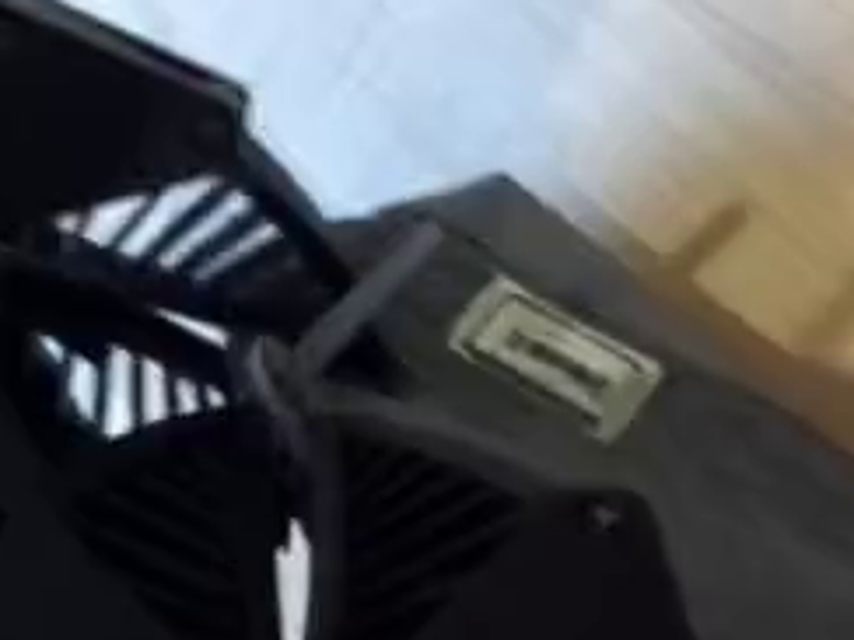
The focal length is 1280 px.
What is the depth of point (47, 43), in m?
0.19
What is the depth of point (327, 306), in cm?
22.4
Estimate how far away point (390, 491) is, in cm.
15.4
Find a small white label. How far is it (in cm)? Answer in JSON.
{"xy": [519, 333], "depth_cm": 24.7}
